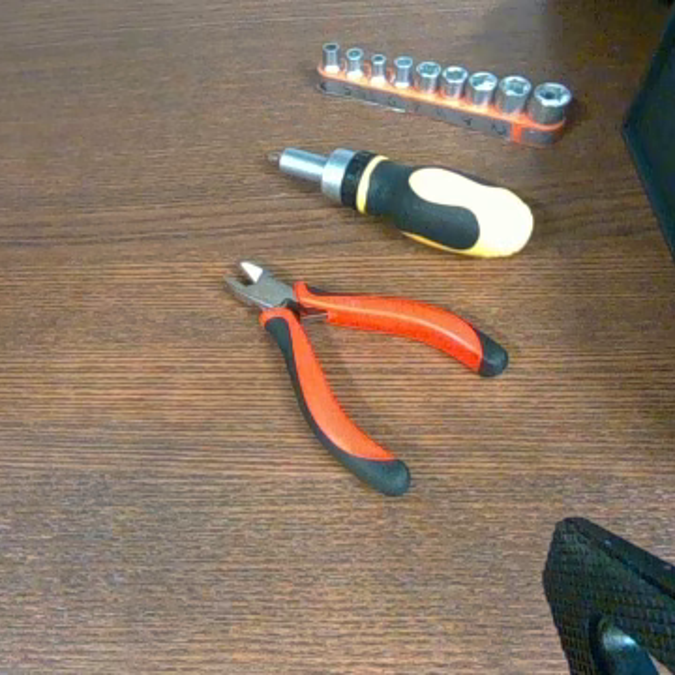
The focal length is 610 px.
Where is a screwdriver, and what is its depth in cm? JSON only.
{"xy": [447, 209], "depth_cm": 22.9}
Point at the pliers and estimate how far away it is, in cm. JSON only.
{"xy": [405, 317], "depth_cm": 22.3}
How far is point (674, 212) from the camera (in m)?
0.237
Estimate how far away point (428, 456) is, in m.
0.206
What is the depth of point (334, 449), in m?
0.201
